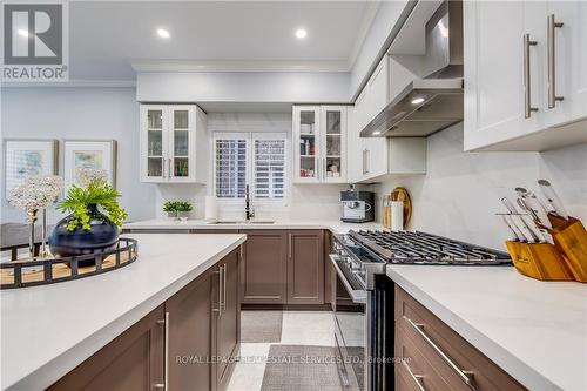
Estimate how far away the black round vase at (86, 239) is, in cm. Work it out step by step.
Edge pixels: (97, 207), (51, 253)
Actual span across the line of sight ≈ 23.3 cm
Span in the image = √((97 − 51)² + (253 − 207)²) = 65 px
Focal length ≈ 300 px
Depth = focal length × actual span / span in the image = 300 × 23.3 / 65 = 107.5 cm
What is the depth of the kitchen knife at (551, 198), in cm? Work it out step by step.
Edge pixels: (541, 179), (564, 218)
Actual span across the line of sight ≈ 15.9 cm
Span in the image = √((564 − 541)² + (218 − 179)²) = 45 px
Depth = focal length × actual span / span in the image = 300 × 15.9 / 45 = 106.0 cm
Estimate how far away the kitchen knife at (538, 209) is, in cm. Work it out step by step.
Edge pixels: (526, 192), (551, 227)
Actual span across the line of sight ≈ 15.3 cm
Span in the image = √((551 − 526)² + (227 − 192)²) = 43 px
Depth = focal length × actual span / span in the image = 300 × 15.3 / 43 = 106.7 cm
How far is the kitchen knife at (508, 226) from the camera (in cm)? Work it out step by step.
Edge pixels: (500, 212), (518, 241)
Actual span across the line of sight ≈ 13.0 cm
Span in the image = √((518 − 500)² + (241 − 212)²) = 34 px
Depth = focal length × actual span / span in the image = 300 × 13.0 / 34 = 114.7 cm
